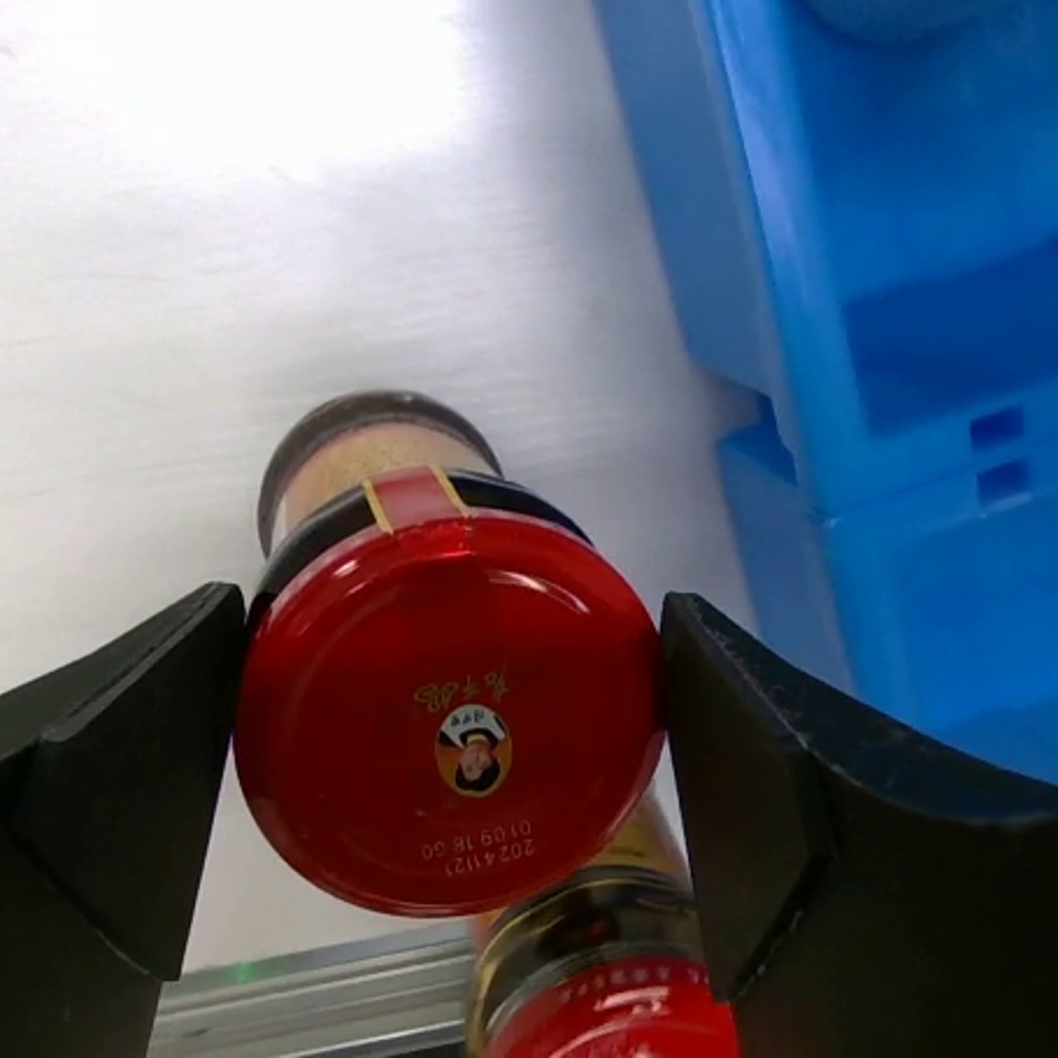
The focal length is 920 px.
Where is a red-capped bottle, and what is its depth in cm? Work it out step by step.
Position in the image: (447, 733)
Endpoints: (252, 638), (661, 680)
Span in the image = √((661 − 252)² + (680 − 638)²) = 411 px
Physical span ≈ 6.0 cm
Depth = focal length × physical span / span in the image = 920 × 6.0 / 411 = 13.4 cm
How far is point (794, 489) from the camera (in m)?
0.21
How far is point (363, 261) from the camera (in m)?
0.26
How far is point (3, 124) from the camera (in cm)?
24.0
